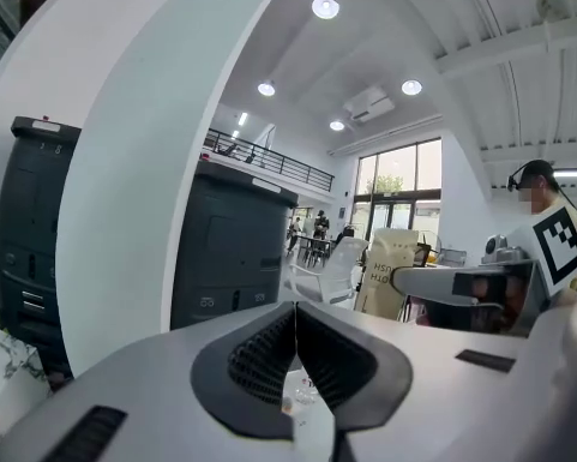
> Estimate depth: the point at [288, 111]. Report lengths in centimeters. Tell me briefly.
The range from the camera to the point at [288, 111] is 559.9 cm.
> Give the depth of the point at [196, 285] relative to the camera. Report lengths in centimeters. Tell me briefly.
Looking through the camera, the point at [196, 285] is about 57.1 cm away.
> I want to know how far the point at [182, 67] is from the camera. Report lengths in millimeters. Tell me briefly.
In this image, the depth of the point at [182, 67] is roughly 234 mm.
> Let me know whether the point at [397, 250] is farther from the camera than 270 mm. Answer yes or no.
No.
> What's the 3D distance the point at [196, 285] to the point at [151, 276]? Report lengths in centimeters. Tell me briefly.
A string stretched from the point at [196, 285] to the point at [151, 276] would measure 33.2 cm.
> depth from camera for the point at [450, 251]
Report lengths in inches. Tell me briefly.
The estimated depth of the point at [450, 251] from the camera is 134.0 in.
